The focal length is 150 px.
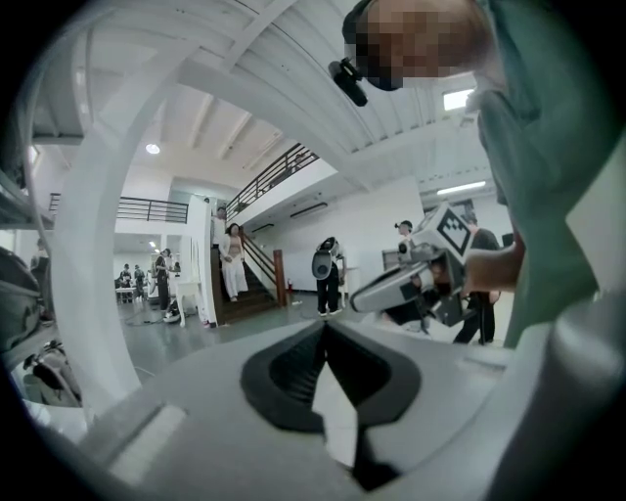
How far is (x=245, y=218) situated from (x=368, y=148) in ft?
12.629

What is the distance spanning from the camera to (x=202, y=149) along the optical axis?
4411 mm

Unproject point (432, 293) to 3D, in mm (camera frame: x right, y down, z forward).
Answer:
(156, 59, 171)

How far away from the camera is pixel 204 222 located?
2103mm

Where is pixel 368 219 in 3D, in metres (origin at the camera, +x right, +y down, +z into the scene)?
(1.133, -0.713, 3.324)

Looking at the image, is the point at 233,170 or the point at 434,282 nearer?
the point at 434,282

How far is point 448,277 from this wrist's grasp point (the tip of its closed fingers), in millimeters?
153

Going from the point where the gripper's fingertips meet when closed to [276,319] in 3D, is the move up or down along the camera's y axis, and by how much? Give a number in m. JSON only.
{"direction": "down", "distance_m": 1.162}

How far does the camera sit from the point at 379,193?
3.172 meters

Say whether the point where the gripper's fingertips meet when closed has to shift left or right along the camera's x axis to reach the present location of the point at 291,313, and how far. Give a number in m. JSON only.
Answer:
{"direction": "left", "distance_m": 0.536}

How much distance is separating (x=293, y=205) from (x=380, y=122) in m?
3.002

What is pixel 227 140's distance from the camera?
4.387m

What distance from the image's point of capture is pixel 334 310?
98.94 inches

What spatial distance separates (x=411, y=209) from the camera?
9.155 ft

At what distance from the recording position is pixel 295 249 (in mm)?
4581

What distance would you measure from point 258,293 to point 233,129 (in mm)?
5634

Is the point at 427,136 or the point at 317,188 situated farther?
the point at 317,188

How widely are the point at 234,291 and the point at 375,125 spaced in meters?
3.585

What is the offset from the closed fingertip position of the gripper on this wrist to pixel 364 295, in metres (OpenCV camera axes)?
(0.044, -0.001, 0.056)

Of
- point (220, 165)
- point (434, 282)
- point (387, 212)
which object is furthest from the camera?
point (220, 165)

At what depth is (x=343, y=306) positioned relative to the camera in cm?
286.2

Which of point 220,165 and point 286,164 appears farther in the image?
point 220,165

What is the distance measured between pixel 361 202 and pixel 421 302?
11.704 ft

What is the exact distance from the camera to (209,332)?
174.9 cm

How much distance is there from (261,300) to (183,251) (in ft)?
8.942

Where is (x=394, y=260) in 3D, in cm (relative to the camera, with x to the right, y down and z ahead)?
(159.5, 22.6, 295.2)

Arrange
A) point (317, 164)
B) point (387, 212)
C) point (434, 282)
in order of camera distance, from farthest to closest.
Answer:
point (387, 212), point (317, 164), point (434, 282)
